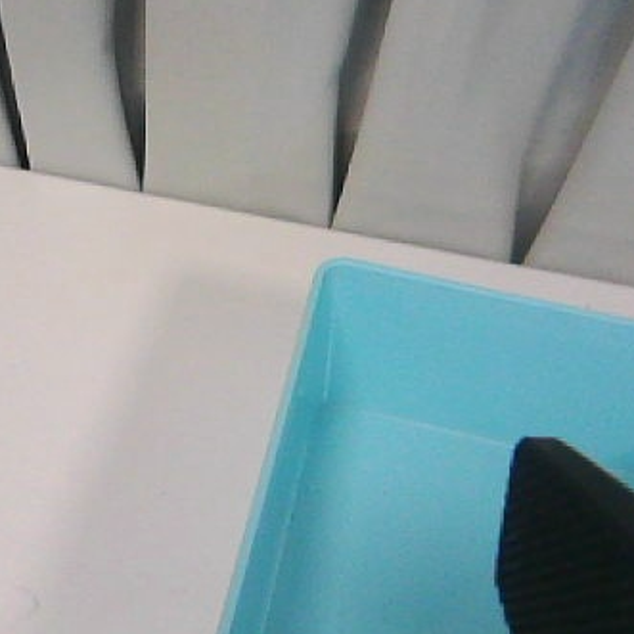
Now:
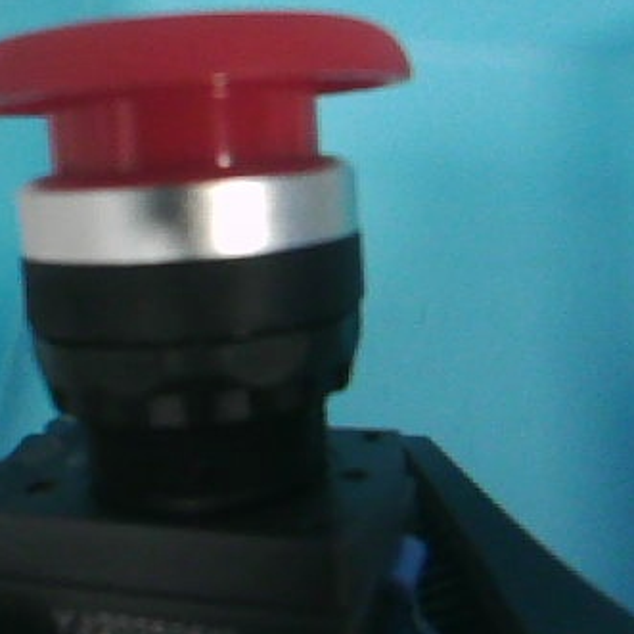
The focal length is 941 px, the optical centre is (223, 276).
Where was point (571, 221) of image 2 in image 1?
hidden
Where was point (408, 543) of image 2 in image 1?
on the gripper
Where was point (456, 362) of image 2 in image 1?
out of view
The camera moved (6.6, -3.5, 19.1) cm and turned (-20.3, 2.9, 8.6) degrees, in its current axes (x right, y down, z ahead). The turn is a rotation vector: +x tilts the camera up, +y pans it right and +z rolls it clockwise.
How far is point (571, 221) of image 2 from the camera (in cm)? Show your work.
In image 1: hidden, so can't triangulate
Depth ≈ 27.7 cm
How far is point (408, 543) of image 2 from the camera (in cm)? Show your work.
In image 1: it moves with the camera, so can't triangulate
Depth ≈ 8.8 cm
